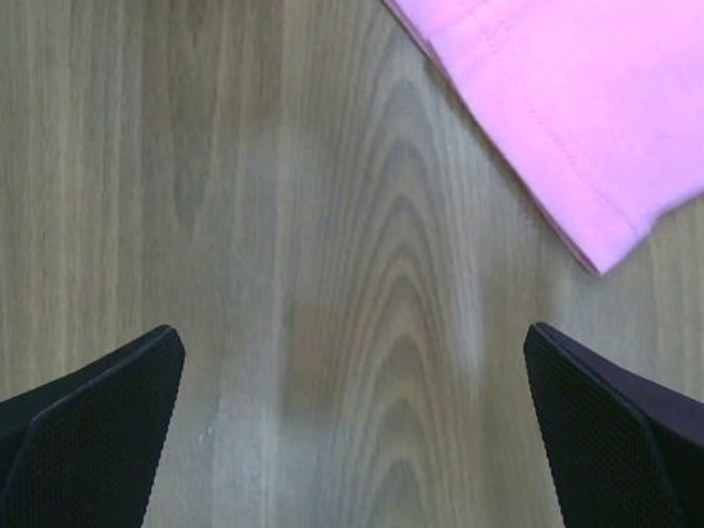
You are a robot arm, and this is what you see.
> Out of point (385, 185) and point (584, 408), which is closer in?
point (584, 408)
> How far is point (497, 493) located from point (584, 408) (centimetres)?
10.4 centimetres
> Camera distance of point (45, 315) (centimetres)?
22.4 centimetres
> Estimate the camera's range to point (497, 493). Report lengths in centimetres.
19.9 centimetres
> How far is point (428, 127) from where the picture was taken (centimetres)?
20.3 centimetres
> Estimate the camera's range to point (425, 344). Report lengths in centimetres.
20.3 centimetres
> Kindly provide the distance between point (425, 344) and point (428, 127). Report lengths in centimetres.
7.3 centimetres
